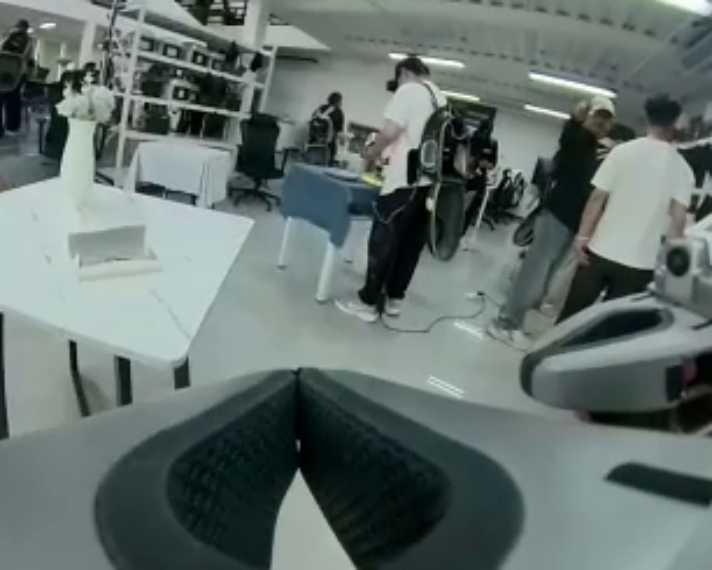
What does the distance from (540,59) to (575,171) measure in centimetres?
377.3

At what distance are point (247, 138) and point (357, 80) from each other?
2.017 m

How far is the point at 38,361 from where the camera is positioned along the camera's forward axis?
1.076 m

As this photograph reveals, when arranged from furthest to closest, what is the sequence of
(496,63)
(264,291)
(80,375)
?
(496,63), (264,291), (80,375)

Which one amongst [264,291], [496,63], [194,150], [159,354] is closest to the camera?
[159,354]

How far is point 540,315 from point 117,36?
4.794 m

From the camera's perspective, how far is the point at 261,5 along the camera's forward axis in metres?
3.707

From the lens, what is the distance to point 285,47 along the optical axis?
4.472 m

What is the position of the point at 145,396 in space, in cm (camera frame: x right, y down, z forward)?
(-77.9, 46.1, 120.1)

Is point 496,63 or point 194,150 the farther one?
point 496,63

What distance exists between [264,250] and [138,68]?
2.257 m

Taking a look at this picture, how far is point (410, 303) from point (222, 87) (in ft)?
10.601

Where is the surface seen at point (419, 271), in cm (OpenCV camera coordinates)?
(61.2, -12.5, 339.9)

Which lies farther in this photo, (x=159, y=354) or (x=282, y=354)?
(x=282, y=354)

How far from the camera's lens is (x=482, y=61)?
479.3 centimetres

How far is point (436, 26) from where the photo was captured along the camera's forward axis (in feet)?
13.419

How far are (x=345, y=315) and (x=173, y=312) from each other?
1.757 m

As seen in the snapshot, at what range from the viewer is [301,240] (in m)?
3.268

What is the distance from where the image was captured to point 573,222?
221.2 cm

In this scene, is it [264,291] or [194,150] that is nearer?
[264,291]

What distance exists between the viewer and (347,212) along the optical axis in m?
2.015

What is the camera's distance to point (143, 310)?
1.668 feet

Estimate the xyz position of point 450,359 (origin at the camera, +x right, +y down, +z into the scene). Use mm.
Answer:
(562, 450, 2141)
